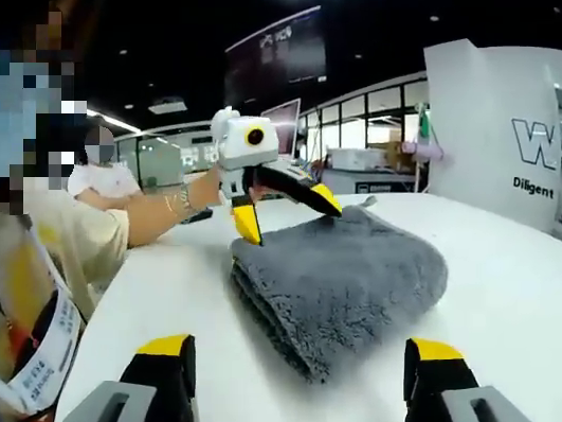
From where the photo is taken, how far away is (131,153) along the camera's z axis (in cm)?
589.3

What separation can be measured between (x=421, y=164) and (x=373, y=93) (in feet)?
8.51

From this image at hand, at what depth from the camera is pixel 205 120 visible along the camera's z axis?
6163mm

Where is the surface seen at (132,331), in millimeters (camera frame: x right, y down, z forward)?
(-149, 111, 161)

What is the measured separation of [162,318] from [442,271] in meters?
0.28

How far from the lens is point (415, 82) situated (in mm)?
2870

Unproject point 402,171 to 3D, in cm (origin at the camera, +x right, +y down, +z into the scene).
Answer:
(147.6, -52.6, 244.0)

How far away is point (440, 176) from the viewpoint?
2.16m

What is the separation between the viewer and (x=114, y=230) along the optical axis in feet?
1.06

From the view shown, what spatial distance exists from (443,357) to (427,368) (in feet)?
0.04

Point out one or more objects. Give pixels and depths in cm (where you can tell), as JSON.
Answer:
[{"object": "white lettered panel", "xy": [515, 122]}, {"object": "towel", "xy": [351, 276], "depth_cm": 15.6}]

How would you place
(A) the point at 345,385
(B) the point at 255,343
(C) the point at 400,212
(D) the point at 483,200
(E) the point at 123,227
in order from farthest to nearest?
(D) the point at 483,200
(C) the point at 400,212
(E) the point at 123,227
(B) the point at 255,343
(A) the point at 345,385

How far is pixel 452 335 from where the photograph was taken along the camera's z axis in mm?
135

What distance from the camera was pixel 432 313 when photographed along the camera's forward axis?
6.76 inches

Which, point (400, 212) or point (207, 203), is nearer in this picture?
point (207, 203)

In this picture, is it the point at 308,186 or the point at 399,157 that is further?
the point at 399,157

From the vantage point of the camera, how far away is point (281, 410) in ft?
0.32

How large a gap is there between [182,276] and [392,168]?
2.73m
